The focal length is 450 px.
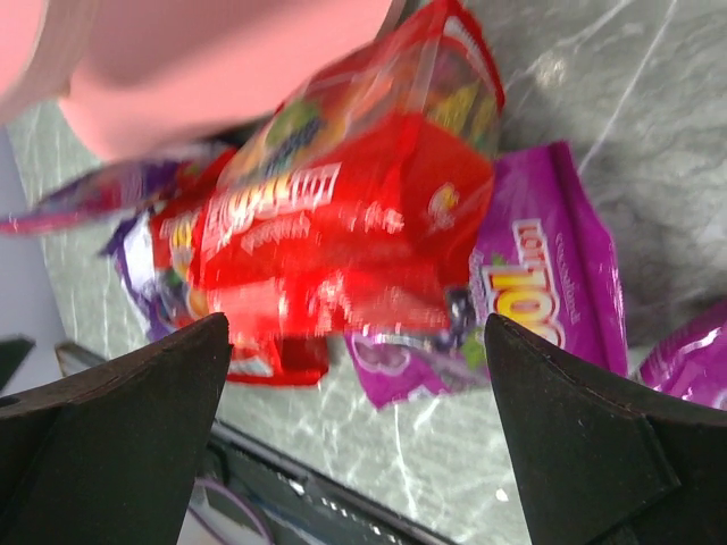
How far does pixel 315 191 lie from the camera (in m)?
0.158

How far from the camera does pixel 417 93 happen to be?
17.4 centimetres

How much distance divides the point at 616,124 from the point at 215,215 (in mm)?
202

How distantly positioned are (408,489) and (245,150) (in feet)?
1.034

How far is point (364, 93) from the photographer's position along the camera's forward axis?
0.638 ft

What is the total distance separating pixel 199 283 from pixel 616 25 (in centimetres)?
23.7

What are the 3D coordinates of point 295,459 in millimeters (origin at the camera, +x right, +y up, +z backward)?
(-80, -199, -467)

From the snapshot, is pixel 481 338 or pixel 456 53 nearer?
pixel 456 53

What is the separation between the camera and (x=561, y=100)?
0.769 ft

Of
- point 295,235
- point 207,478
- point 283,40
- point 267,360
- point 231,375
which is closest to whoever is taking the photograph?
point 295,235

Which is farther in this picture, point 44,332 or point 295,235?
point 44,332

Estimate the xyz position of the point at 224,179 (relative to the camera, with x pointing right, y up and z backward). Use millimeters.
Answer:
(-76, 47, -230)

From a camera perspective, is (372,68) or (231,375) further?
(231,375)

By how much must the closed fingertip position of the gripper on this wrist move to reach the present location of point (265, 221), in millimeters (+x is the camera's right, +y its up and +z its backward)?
(-37, 37, -27)

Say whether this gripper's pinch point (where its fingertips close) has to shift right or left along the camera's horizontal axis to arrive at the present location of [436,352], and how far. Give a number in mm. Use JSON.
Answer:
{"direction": "right", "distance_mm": 38}

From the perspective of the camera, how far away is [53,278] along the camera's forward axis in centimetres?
64.7

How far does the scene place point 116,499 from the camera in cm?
8.4

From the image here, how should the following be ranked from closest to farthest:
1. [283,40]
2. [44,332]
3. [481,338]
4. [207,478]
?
[481,338], [283,40], [207,478], [44,332]

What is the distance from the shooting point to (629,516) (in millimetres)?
68

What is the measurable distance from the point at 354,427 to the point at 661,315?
0.866 ft

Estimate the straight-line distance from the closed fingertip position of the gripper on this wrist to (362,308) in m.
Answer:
0.020

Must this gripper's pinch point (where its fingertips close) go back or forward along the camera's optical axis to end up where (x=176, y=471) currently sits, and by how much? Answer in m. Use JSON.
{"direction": "back", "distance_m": 0.040}

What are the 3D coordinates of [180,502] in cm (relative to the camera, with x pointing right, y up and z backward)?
(-4.8, -5.9, -11.1)

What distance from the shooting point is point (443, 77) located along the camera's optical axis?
18.4 centimetres

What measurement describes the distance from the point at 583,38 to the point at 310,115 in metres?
0.142

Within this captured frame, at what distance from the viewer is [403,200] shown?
14.5 centimetres

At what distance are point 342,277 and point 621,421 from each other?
116mm
